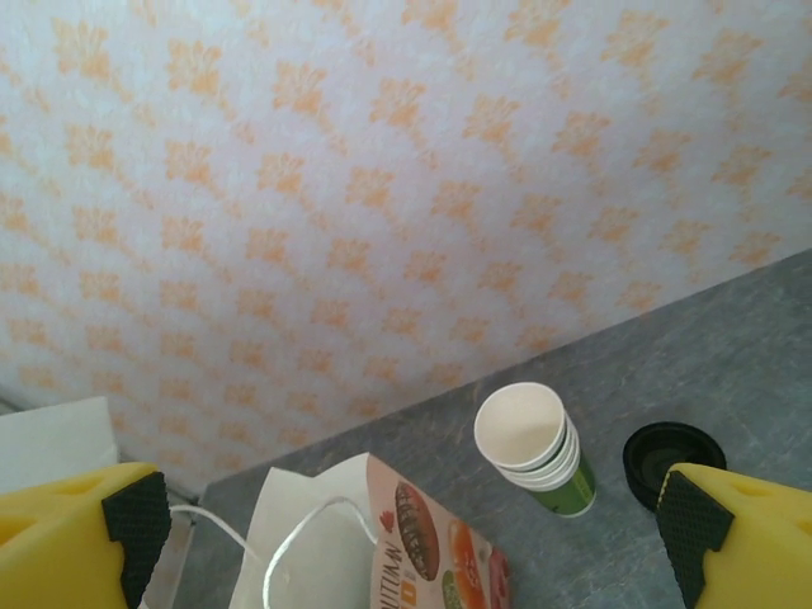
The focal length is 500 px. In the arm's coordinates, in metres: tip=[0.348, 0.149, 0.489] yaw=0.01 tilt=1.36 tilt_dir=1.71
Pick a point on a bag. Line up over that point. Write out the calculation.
Bag: pixel (382, 534)
Where the gripper would land: below the image
Gap right in the image: about -0.153 m
Gap up in the image: about 0.109 m
Image right, in the arm's axes = (cos(yaw), sin(yaw)) = (cos(0.01), sin(0.01)) = (1.000, 0.010)
Image up, in the arm's axes = (-sin(yaw), cos(yaw)) = (-0.010, 1.000)
Move = gap right * image right + gap up * image up = -0.153 * (1.000, 0.010) + 0.109 * (-0.010, 1.000) = (-0.154, 0.107) m
New position = tip + move = (0.348, 0.149) + (-0.154, 0.107) = (0.194, 0.256) m
Distance to move = sqrt((-0.154)^2 + 0.107^2) = 0.188 m
Lined up to begin with (within 0.02 m)? 0.188 >= 0.02, so no
